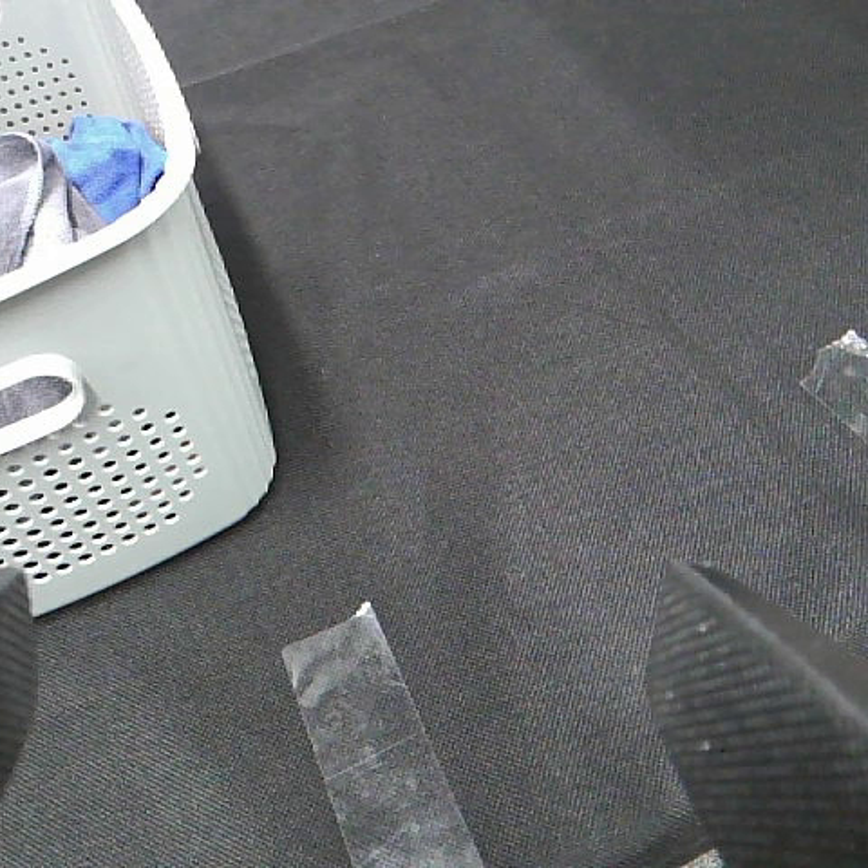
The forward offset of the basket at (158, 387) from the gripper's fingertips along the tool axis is 22.7 centimeters.
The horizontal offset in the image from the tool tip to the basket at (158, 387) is 6.9 centimeters to the left.
